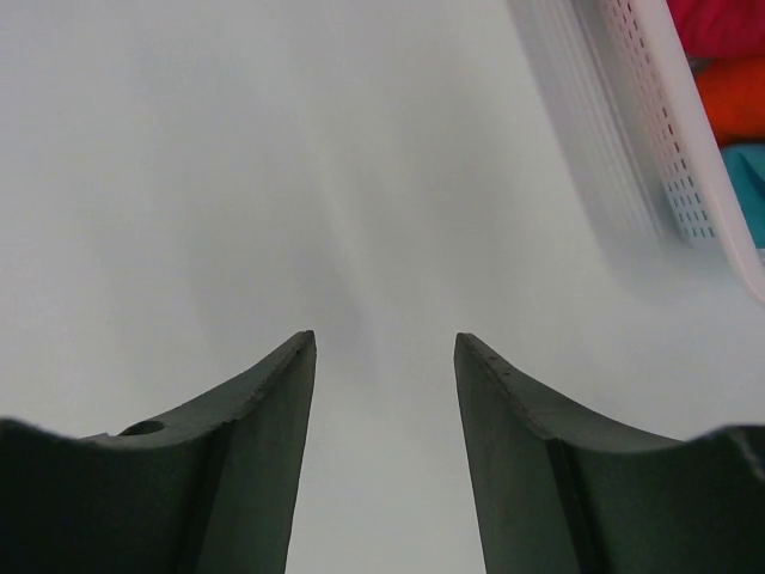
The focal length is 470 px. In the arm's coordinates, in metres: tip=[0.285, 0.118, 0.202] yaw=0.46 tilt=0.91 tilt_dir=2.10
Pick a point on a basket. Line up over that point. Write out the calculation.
Basket: at (575, 36)
Where the gripper would land: (409, 319)
Offset right in the image ≈ 0.118 m
Offset up in the image ≈ 0.199 m
Image right, in the arm's axes = (cos(yaw), sin(yaw)) = (cos(0.46), sin(0.46)) = (0.896, 0.444)
Image up, in the arm's axes = (-sin(yaw), cos(yaw)) = (-0.444, 0.896)
Move = offset right × image right + offset up × image up = 0.118 × (0.896, 0.444) + 0.199 × (-0.444, 0.896) = (0.017, 0.231) m
New position = tip + move = (0.285, 0.118) + (0.017, 0.231) = (0.302, 0.349) m
Distance to move = √(0.017² + 0.231²) = 0.232 m
Lined up before the move (within 0.02 m)? 0.232 ≥ 0.02, so no
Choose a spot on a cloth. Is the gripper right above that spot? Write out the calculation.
Cloth: at (718, 29)
Where the gripper would land: (409, 319)
Offset right in the image ≈ 0.176 m
Offset up in the image ≈ 0.164 m
Image right, in the arm's axes = (cos(yaw), sin(yaw)) = (cos(0.46), sin(0.46)) = (0.896, 0.444)
Image up, in the arm's axes = (-sin(yaw), cos(yaw)) = (-0.444, 0.896)
Move = offset right × image right + offset up × image up = 0.176 × (0.896, 0.444) + 0.164 × (-0.444, 0.896) = (0.085, 0.225) m
New position = tip + move = (0.285, 0.118) + (0.085, 0.225) = (0.370, 0.343) m
Distance to move = √(0.085² + 0.225²) = 0.241 m
Lined up (within 0.02 m)? 0.241 ≥ 0.02, so no
